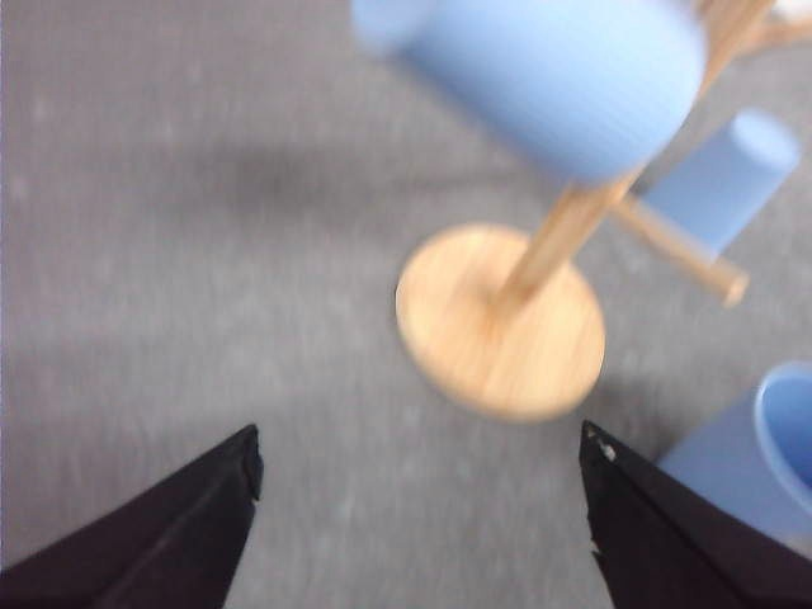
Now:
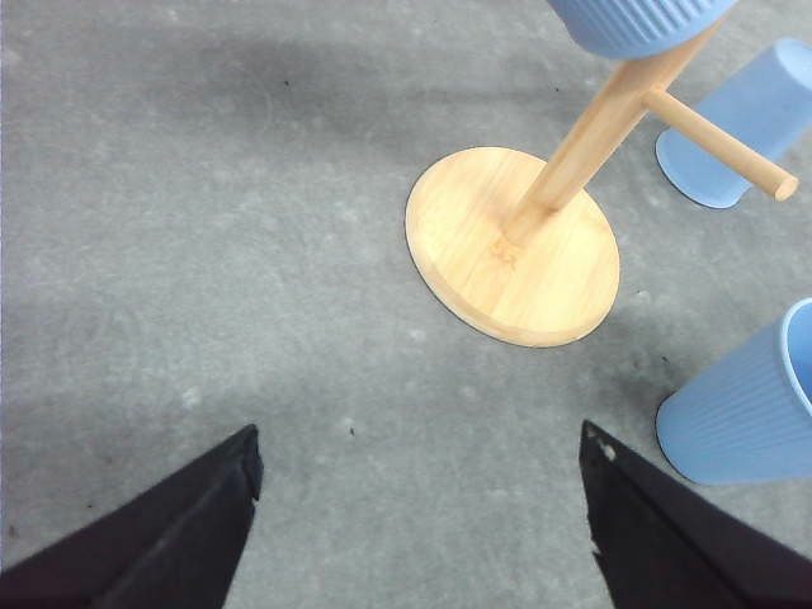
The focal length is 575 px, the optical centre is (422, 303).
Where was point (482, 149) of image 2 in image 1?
[464, 232]
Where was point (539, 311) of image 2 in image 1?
[529, 383]
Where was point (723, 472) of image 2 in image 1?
hidden
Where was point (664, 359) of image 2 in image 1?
[654, 419]
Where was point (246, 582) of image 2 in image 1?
out of view
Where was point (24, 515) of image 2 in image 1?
out of view
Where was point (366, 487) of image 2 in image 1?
[368, 575]
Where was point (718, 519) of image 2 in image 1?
on the gripper
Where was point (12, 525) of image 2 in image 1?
out of view
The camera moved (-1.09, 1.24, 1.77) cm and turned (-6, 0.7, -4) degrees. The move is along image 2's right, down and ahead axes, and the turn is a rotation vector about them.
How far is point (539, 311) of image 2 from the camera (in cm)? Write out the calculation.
Match in image 1: (529, 383)
Lens distortion: small
With the camera's turn undone = (529, 383) rotated by (6, -0.7, 4) degrees = (517, 329)
Shift in x = 517 − 539 = -22 px
Pixels from centre = 517 − 422 = 95 px
Depth = (focal length × move right − pixels from centre × move ahead) ÷ shift = (575 × (-1.09) − 95 × 1.77) ÷ (-22) = (-626.75 − 168.15) ÷ (-22) = -794.9 ÷ (-22) = 36.1 cm
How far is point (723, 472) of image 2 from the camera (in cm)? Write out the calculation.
Match in image 1: hidden, so can't triangulate
Depth by eye ≈ 31.9 cm
